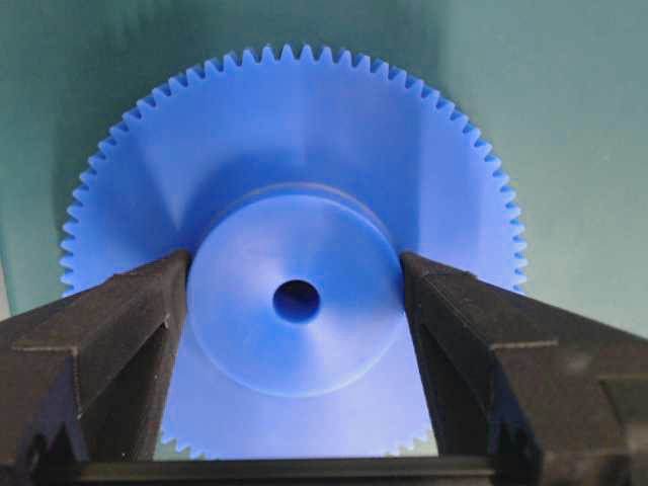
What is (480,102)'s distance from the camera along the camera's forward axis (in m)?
0.17

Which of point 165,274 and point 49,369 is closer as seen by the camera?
point 49,369

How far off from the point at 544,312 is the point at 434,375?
36mm

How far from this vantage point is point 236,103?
0.16 m

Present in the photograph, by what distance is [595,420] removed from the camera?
7.9cm

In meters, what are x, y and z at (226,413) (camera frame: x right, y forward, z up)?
(-0.024, 0.180, -0.049)

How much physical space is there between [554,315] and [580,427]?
34mm

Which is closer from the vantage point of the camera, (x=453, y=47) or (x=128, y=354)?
(x=128, y=354)

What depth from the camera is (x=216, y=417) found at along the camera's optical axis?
0.18 m

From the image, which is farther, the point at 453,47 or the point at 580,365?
the point at 453,47

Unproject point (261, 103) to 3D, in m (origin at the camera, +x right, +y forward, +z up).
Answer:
(-0.013, 0.158, 0.033)

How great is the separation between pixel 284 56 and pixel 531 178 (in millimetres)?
78

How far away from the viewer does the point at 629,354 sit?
90 millimetres

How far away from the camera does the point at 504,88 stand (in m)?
0.17

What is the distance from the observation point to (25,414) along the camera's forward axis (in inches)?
3.25

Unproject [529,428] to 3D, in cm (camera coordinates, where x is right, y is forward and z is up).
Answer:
(2.7, 8.0, -2.4)

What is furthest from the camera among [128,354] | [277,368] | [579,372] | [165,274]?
[277,368]

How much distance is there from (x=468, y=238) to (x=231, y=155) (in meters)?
0.07

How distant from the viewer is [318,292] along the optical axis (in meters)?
0.17

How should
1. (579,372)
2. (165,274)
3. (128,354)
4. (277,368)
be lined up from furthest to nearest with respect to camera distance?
(277,368)
(165,274)
(128,354)
(579,372)

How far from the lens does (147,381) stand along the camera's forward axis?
0.14 metres

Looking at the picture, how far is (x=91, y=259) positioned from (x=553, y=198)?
129 millimetres

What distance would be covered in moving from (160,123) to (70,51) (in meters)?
0.03
